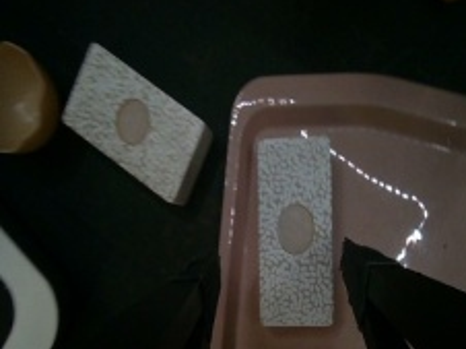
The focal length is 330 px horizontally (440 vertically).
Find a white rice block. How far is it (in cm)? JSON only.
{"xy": [293, 232], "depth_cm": 15.9}
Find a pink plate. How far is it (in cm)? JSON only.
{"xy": [442, 228], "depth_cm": 17.1}
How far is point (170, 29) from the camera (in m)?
0.186
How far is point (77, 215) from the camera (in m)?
0.189
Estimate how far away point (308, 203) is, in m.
0.158
